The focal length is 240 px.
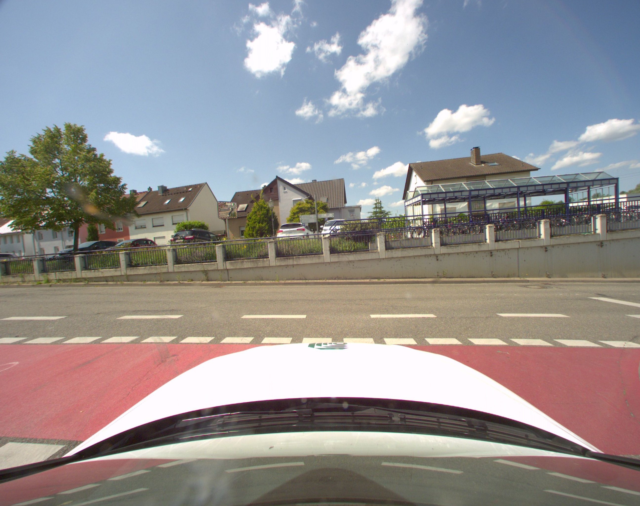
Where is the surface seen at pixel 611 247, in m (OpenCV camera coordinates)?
(13.42, -0.19, 11.20)

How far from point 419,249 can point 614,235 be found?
9.02m

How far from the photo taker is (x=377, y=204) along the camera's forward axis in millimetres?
53693

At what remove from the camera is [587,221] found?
36.9 ft

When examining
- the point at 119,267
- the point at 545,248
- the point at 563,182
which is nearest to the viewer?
the point at 545,248

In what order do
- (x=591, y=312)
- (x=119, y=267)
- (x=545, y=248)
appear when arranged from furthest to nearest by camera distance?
1. (x=119, y=267)
2. (x=545, y=248)
3. (x=591, y=312)

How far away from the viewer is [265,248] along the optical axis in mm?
11552

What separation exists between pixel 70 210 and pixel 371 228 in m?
17.4

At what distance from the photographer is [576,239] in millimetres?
11063

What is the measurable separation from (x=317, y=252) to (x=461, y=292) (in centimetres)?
615

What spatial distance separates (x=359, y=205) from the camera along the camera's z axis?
3200cm

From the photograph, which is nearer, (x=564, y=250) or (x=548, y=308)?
(x=548, y=308)

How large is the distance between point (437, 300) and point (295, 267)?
6.38 metres

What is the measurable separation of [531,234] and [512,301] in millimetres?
6496

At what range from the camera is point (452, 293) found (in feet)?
27.4

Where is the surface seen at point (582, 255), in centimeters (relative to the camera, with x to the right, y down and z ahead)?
(1209, 19, 1123)

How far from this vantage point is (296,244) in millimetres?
12078

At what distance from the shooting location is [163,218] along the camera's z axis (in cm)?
3651

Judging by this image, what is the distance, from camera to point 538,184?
13558 millimetres

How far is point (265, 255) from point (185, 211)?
3025 centimetres

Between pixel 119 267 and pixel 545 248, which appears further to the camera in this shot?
pixel 119 267

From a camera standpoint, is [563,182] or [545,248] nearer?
[545,248]

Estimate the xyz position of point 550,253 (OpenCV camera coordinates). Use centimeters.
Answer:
(1059, 8, 1122)
